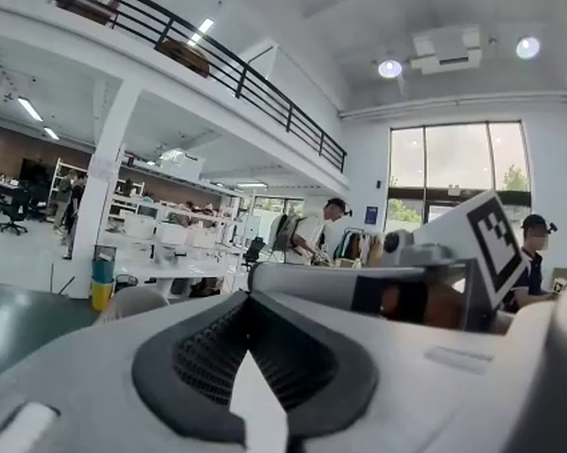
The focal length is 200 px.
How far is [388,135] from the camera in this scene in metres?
5.03

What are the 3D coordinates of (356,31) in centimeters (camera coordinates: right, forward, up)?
(182.5, 317.3, 418.2)

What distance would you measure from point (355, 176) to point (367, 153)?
2.410 ft

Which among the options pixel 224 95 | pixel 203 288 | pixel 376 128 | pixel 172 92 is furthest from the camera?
pixel 376 128

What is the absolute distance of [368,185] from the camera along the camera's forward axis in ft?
17.14

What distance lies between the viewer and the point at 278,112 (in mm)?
3393

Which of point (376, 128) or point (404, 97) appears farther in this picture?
point (376, 128)

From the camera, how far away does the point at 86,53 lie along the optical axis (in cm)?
91.6

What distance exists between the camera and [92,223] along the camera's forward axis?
1398 millimetres

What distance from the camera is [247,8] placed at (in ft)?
7.90

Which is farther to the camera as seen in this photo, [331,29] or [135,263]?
[331,29]

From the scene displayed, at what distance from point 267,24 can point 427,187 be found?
5.20 metres

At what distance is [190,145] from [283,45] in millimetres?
2913

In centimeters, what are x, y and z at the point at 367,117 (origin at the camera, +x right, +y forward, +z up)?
(247.3, 508.7, 297.7)

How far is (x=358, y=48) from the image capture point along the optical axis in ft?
11.97

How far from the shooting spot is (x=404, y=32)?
288.3cm

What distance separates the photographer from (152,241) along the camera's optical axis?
6.291 feet

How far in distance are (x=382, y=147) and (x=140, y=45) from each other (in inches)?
225.18

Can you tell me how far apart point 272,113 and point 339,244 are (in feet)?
11.30

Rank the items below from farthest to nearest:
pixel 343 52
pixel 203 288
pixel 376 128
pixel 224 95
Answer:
pixel 376 128 > pixel 343 52 > pixel 203 288 > pixel 224 95

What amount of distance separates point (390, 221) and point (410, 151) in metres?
1.97

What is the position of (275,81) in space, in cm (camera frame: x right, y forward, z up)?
(-7.9, 338.0, 285.3)
